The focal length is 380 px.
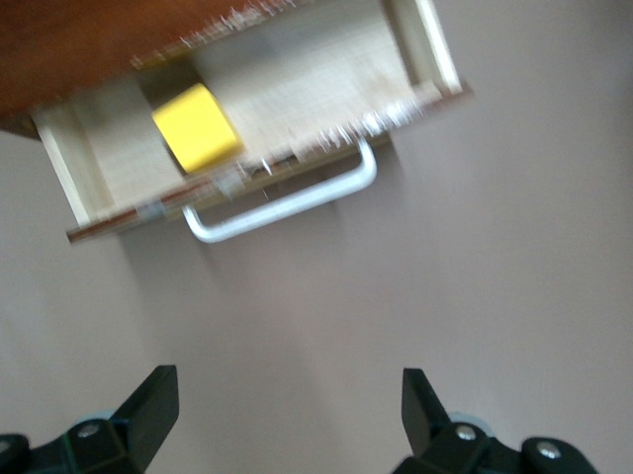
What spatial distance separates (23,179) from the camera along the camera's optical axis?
0.475m

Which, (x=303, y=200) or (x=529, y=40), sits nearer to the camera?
(x=303, y=200)

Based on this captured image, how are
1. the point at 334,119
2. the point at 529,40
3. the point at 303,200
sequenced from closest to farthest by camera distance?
the point at 303,200 → the point at 334,119 → the point at 529,40

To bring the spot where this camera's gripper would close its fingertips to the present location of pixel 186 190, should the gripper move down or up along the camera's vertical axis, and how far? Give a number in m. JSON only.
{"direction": "up", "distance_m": 0.097}

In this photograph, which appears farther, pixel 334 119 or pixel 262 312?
pixel 262 312

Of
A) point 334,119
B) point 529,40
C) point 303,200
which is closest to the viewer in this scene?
point 303,200

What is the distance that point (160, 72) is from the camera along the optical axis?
350 millimetres

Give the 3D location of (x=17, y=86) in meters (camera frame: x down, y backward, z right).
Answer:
(-0.107, -0.266, -0.211)

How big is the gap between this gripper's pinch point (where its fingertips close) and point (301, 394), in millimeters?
362

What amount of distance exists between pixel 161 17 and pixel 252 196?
24.1 centimetres

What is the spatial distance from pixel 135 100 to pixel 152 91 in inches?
0.73

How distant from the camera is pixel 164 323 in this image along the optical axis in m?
0.489

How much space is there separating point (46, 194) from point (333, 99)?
1.259 feet

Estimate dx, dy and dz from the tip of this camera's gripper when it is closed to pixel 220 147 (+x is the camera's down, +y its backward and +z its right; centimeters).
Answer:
(-13.3, -14.3, -6.9)

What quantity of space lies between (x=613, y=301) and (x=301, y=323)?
1.345 feet

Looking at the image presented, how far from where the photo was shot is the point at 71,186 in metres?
0.310

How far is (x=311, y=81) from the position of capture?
1.154 ft

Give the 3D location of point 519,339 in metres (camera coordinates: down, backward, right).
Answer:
(0.132, -0.497, 0.262)

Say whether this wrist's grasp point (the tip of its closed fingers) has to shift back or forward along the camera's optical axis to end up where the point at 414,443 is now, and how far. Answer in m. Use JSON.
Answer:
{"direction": "back", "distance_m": 0.037}

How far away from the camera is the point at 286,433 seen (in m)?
0.499

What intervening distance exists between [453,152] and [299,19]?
24.9 centimetres

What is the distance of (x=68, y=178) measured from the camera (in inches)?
12.18

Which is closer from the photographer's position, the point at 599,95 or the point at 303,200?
the point at 303,200

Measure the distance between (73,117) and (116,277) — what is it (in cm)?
21.7

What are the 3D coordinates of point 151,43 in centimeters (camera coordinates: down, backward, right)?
(-13.5, -26.2, -11.6)

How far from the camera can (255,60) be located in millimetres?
350

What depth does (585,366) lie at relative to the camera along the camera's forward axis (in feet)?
1.642
